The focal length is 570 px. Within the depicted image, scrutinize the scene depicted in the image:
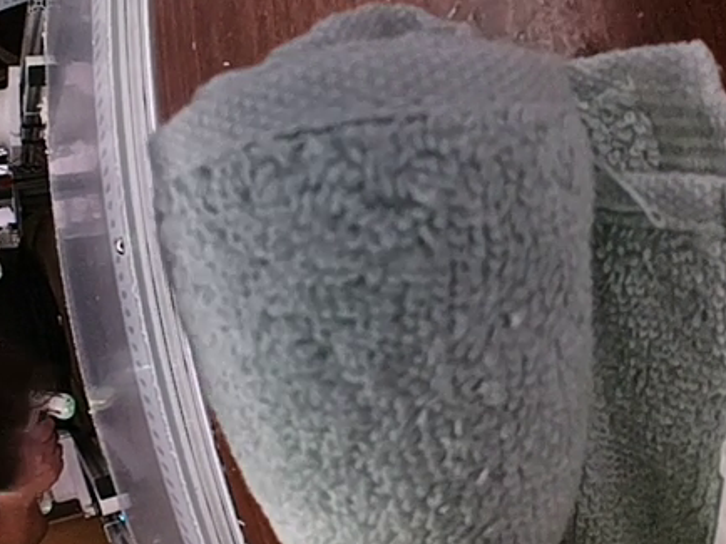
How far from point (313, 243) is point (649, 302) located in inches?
1.75

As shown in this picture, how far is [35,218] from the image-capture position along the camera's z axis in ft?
3.029

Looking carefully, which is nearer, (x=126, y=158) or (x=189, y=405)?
(x=189, y=405)

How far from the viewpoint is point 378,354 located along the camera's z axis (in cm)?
5.2

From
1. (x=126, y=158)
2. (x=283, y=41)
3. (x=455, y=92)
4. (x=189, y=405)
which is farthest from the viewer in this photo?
(x=126, y=158)

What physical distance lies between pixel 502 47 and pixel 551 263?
21mm

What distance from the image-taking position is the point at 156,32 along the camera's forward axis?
0.768 ft

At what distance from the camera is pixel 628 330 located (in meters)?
0.069

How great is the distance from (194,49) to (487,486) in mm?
191

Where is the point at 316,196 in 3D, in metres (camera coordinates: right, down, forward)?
(-0.004, -0.007, 0.049)

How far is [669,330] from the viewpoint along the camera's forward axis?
65 mm

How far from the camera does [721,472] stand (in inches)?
2.38

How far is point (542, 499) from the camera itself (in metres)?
0.056

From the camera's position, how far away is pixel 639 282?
0.067 m

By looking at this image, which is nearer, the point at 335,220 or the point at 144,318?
the point at 335,220

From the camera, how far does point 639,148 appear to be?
6.4 centimetres

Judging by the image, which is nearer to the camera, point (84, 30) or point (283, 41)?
point (283, 41)

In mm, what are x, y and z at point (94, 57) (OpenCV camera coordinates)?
(-184, -140, 336)

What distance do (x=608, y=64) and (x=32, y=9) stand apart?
867 mm

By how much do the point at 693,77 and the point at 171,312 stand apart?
0.822ft

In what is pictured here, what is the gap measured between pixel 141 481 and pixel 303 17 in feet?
1.471

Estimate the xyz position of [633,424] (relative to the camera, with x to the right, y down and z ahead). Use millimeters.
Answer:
(37, 22, 71)

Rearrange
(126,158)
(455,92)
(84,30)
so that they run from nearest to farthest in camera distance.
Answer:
(455,92) < (126,158) < (84,30)
